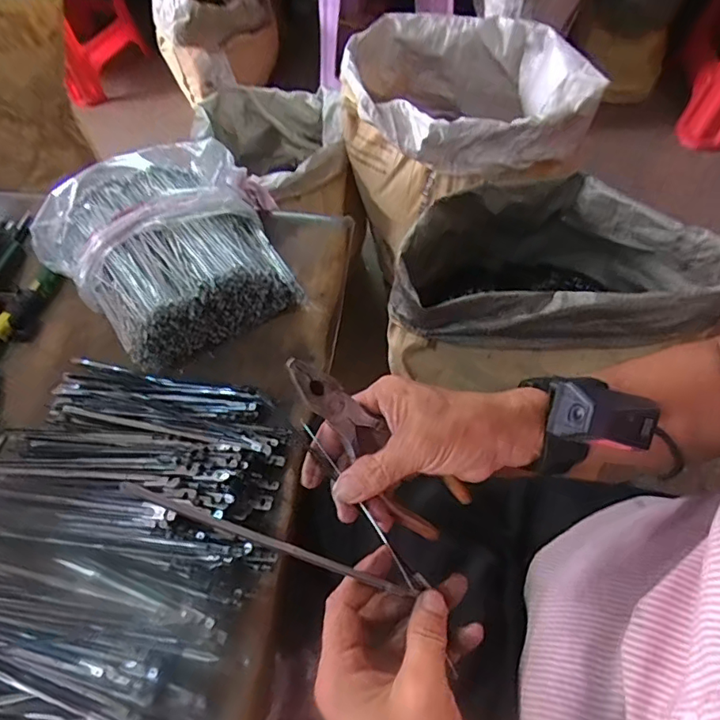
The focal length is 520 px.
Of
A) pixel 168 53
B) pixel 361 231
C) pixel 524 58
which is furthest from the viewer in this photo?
pixel 168 53

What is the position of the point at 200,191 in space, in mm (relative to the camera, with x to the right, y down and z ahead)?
(-156, -165, 507)

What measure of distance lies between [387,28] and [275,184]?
337mm

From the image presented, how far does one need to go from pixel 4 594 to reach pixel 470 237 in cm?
68.0

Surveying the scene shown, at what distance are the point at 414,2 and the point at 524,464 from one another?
1669mm

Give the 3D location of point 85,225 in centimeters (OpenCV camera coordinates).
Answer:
(-26.3, -12.8, 49.6)

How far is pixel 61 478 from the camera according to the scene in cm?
41.9

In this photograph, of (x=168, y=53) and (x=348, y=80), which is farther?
(x=168, y=53)

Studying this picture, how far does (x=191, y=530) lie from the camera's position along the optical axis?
393 mm

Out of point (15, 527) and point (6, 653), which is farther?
point (15, 527)

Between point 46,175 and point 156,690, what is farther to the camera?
point 46,175

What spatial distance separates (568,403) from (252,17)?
1.72 metres

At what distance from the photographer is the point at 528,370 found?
2.174 ft

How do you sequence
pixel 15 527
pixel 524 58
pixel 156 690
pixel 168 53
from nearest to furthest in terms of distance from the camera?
pixel 156 690
pixel 15 527
pixel 524 58
pixel 168 53

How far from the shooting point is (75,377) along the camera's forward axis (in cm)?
49.5

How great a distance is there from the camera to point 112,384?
0.48 m

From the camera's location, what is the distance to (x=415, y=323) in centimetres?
62.9

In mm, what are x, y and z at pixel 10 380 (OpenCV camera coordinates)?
(-342, 20, 507)

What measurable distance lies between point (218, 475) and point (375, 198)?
63.2 centimetres

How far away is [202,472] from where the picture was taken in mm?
399

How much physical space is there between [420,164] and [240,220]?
37.2 centimetres

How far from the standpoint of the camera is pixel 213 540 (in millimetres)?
393

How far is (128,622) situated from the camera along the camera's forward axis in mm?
366
